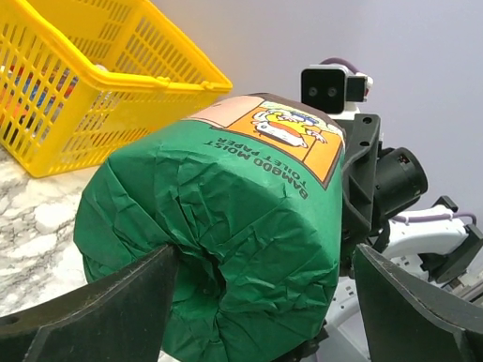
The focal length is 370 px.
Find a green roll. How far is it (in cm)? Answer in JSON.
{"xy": [236, 184], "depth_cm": 12.7}
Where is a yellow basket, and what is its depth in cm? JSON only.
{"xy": [86, 69], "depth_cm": 46.7}
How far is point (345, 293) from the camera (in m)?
0.603
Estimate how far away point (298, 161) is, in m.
0.146
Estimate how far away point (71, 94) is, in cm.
49.9
